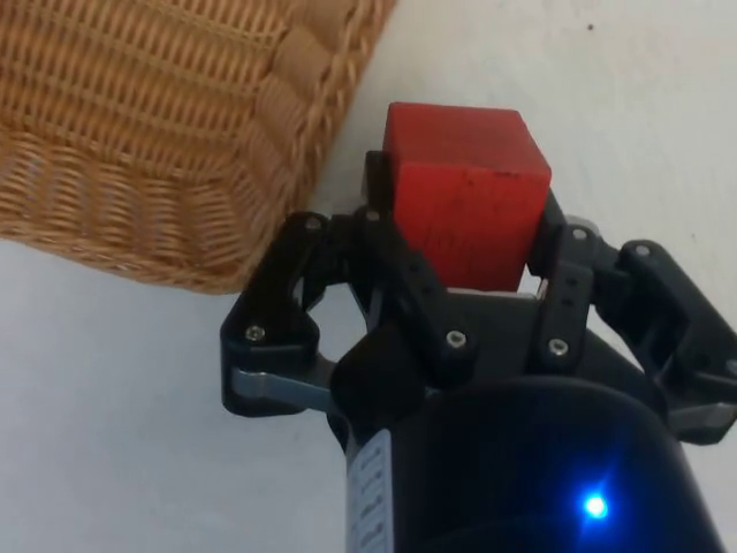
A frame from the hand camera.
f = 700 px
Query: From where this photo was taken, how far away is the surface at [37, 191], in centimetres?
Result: It's about 33.4 centimeters away.
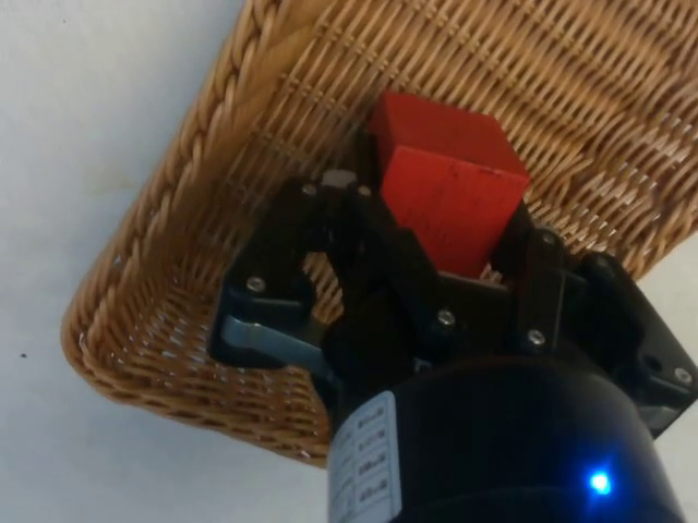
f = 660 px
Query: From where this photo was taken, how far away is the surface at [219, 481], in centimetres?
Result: It's about 41.2 centimeters away.
